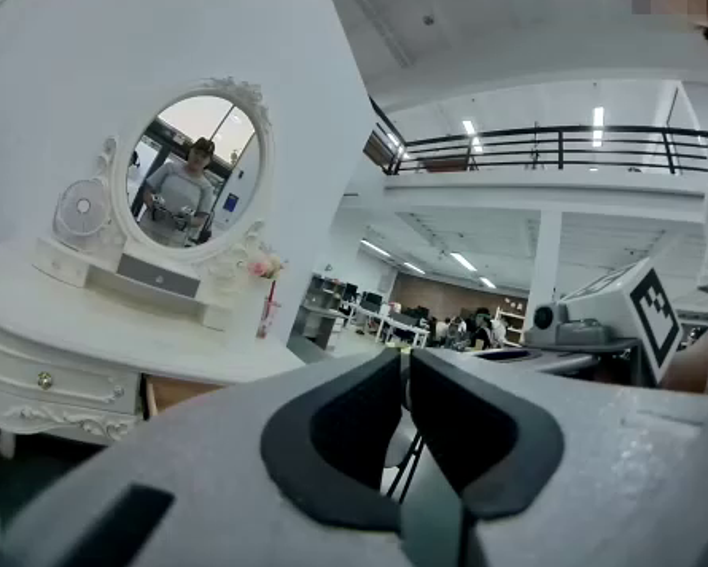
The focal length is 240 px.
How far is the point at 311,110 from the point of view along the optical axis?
0.938 meters

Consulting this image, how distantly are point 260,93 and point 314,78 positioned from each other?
0.313 m

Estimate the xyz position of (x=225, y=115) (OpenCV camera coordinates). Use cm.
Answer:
(-52.5, -60.1, 75.4)

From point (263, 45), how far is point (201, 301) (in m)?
0.993

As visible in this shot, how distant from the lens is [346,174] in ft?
4.003

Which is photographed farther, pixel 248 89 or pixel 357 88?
pixel 357 88

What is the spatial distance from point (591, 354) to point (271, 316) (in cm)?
97.2

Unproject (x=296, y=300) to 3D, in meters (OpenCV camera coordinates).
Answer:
(-0.275, 0.083, 1.192)

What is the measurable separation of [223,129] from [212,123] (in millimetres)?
49

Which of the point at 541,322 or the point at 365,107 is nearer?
the point at 541,322

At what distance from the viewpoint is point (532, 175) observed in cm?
200.3

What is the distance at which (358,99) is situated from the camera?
111.5cm

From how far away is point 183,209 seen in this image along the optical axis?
2.602ft

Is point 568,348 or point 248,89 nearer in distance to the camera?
point 568,348

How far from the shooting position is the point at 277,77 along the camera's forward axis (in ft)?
2.542

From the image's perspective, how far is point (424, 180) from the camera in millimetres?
2933

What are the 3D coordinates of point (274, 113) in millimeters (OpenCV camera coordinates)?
(-357, -665, 831)

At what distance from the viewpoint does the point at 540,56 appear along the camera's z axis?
1.824 m

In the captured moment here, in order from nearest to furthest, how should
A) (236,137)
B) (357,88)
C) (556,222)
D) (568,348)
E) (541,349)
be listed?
(568,348) < (541,349) < (236,137) < (357,88) < (556,222)

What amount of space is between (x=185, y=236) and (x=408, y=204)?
282.8cm

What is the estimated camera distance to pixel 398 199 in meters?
3.250

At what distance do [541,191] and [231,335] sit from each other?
2.905 meters

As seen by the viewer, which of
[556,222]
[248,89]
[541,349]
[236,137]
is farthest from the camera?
[556,222]
